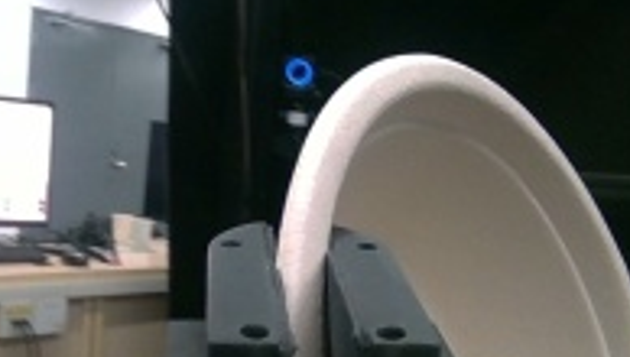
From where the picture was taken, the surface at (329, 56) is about 1.66 meters away.
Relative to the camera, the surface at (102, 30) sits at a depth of 5.09 meters.
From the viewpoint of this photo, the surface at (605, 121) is 1.24 meters away.
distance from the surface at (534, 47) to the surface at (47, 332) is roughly 1.22 meters
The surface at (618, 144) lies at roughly 1.22 meters from the camera.
